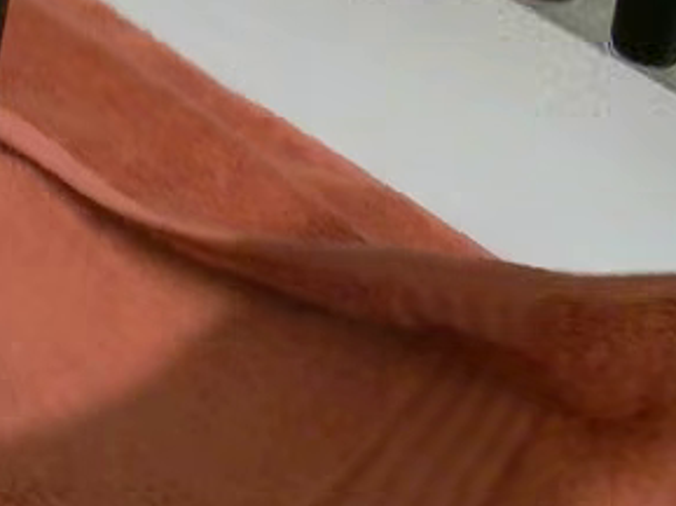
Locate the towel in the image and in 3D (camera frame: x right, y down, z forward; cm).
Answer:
(342,493), at (0.1, 5.2, 20.0)

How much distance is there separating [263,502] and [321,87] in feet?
0.73

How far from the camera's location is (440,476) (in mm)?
212

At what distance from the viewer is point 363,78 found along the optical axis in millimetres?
402

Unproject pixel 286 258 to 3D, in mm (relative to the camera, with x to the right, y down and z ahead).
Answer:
(-13, 2, 235)

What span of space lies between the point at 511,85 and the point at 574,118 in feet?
0.12

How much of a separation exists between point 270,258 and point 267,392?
0.121 ft

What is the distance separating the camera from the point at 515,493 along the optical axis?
21.4 cm

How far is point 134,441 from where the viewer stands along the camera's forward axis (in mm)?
192

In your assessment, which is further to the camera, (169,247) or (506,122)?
(506,122)

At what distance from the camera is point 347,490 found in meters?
0.20

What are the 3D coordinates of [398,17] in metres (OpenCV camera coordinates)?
(0.032, -0.122, 0.487)

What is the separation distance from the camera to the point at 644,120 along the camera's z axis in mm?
512

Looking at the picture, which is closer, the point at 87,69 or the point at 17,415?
the point at 17,415

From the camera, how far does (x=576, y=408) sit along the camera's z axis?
0.23 m

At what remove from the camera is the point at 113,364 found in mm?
208

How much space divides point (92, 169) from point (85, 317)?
0.183 feet

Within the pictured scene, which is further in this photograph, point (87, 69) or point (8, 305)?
point (87, 69)
